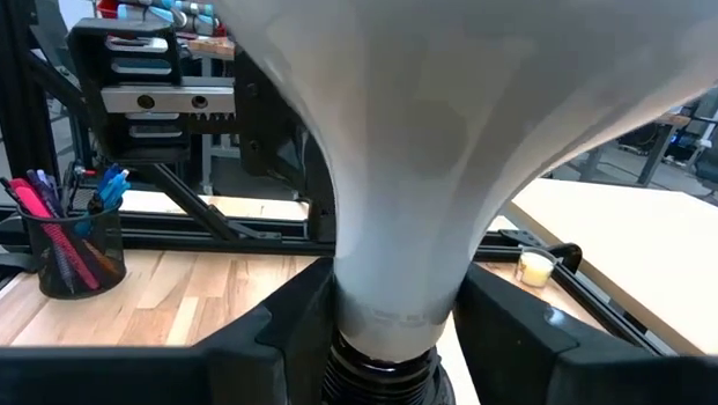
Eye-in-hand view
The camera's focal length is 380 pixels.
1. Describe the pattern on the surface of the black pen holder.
fine mesh
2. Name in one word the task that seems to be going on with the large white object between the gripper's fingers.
screwing
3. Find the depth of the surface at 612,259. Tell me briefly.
635 mm.
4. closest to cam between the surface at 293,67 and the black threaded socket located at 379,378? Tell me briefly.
Looks like the surface at 293,67.
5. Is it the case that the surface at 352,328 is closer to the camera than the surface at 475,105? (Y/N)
N
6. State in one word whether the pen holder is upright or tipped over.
upright
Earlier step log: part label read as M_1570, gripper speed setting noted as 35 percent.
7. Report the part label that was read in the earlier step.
M_1570
